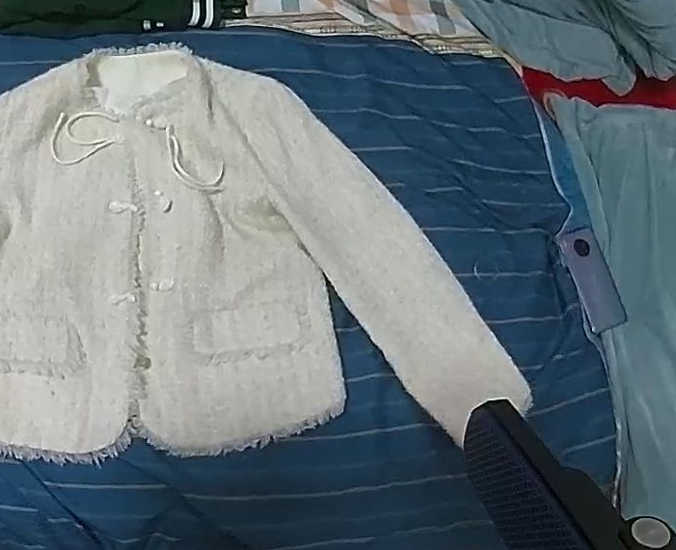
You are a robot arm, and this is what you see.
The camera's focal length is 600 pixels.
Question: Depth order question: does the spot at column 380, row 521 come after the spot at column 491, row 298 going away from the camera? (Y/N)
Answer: N

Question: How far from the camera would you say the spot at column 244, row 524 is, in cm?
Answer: approximately 61.6 centimetres

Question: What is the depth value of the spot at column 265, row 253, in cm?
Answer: approximately 71.3 centimetres

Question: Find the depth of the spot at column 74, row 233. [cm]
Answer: approximately 67.0 centimetres

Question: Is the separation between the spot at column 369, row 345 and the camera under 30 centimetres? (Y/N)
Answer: N

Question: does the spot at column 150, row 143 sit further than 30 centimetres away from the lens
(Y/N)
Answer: Y

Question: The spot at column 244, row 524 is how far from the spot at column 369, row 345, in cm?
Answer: approximately 25.5 centimetres

